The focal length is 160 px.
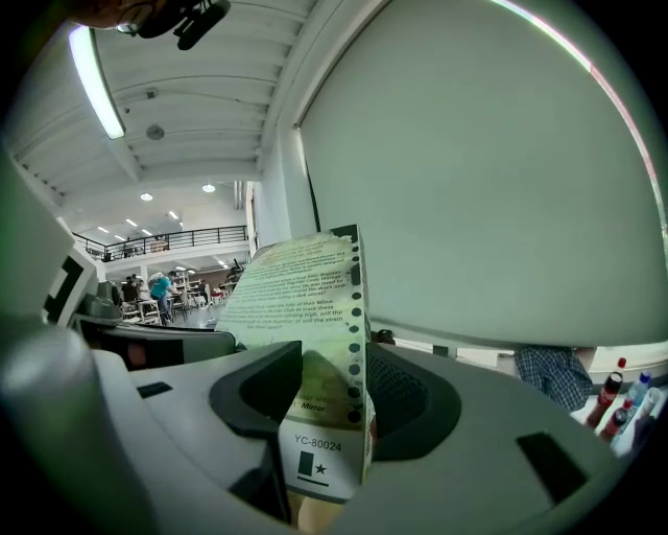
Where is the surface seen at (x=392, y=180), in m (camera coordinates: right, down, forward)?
(0.292, -0.403, 0.676)

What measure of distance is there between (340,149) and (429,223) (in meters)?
0.798

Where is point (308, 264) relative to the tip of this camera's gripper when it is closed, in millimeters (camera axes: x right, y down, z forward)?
(-17, -52, 49)

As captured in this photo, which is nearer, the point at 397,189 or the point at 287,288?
the point at 287,288

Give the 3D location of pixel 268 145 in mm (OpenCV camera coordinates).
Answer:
(-836, -1564, 1711)

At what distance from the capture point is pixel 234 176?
79.57 inches

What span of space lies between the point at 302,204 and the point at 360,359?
1.405m

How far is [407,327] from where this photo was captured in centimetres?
70.1

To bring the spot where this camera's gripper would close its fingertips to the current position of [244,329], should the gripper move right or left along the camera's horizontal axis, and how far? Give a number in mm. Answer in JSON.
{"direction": "left", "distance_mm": 78}

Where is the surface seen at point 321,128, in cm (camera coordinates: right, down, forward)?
(-8.4, -113.7, 107.3)

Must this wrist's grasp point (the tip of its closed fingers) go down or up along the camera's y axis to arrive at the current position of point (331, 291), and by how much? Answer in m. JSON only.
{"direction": "up", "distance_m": 0.030}

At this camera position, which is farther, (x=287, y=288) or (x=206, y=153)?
(x=206, y=153)

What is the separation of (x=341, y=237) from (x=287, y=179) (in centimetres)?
141.8

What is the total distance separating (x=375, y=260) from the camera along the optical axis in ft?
2.818

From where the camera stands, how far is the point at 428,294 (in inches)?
23.67

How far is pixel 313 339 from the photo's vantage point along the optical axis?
0.116m

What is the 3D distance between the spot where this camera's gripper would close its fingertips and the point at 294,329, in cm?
3.0

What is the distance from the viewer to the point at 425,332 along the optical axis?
0.618 metres

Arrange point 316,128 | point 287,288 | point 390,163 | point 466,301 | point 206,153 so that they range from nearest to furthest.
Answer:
1. point 287,288
2. point 466,301
3. point 390,163
4. point 316,128
5. point 206,153

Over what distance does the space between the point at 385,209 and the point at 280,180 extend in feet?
3.717

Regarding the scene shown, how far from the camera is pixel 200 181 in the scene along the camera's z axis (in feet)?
5.963

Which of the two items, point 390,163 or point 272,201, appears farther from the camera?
point 272,201

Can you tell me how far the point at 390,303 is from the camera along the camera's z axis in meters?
0.784

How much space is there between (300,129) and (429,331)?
82.50 inches

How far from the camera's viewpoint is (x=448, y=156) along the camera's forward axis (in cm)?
44.0

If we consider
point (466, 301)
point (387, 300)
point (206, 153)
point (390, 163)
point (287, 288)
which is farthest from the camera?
point (206, 153)

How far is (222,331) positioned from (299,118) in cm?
199.3
